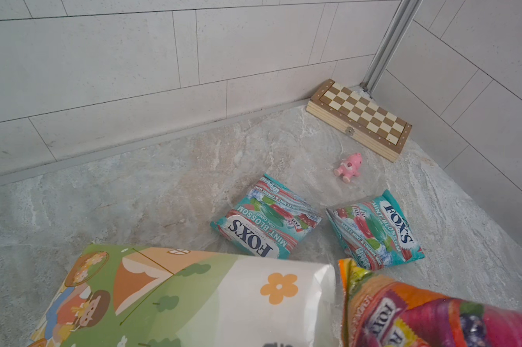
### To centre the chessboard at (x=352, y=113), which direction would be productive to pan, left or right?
right

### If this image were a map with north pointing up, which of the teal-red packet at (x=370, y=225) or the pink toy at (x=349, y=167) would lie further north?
the pink toy

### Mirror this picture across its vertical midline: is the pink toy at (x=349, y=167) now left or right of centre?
left

